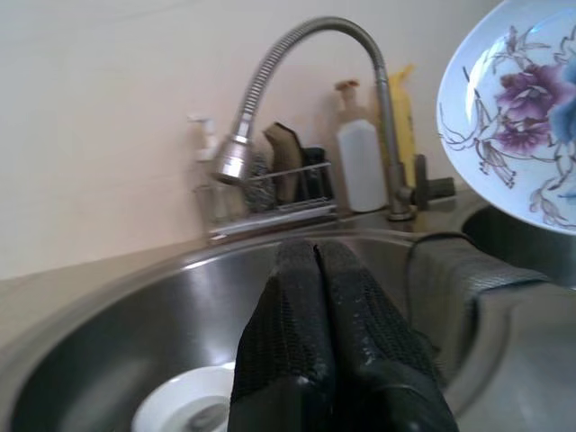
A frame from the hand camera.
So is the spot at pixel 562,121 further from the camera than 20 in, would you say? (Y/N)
N
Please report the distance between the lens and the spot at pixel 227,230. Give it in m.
Roughly 0.526 m from the viewpoint.
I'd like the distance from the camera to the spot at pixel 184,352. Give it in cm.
I'd estimate 46.1 cm.
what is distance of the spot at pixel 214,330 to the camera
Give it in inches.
Approximately 19.1 in.
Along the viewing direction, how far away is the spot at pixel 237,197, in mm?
Somewhere near 551 mm.
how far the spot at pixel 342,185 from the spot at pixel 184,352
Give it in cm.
~32.1 cm
